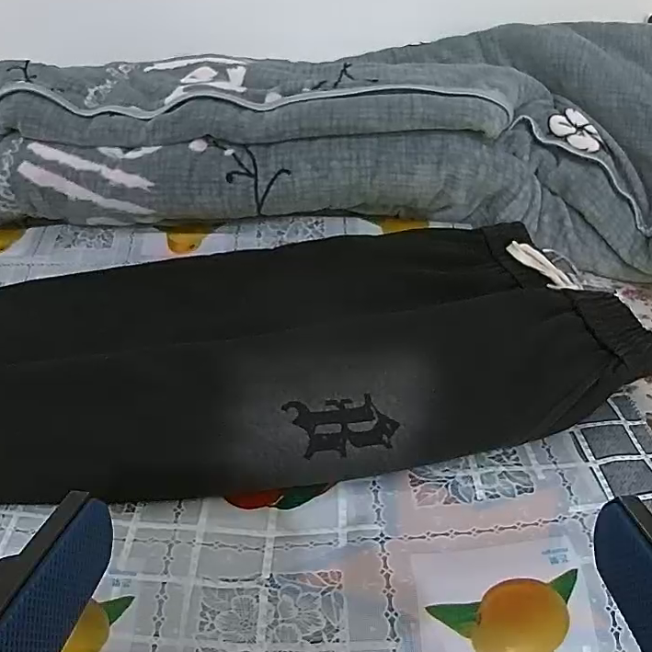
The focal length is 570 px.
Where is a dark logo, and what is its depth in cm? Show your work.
Location: (335, 428)
Endpoints: (303, 429), (395, 420)
Span in pixels = sqrt((395 - 303)^2 + (429 - 420)^2) = 92 px
Physical span: about 6.1 cm
Depth = focal length * physical span / span in pixels = 570 * 6.1 / 92 = 37.8 cm
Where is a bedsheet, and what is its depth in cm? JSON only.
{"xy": [284, 640], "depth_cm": 25.9}
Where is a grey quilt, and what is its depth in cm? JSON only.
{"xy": [646, 150], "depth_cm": 55.8}
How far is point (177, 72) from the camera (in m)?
0.65
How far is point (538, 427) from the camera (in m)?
0.37
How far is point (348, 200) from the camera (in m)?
0.61
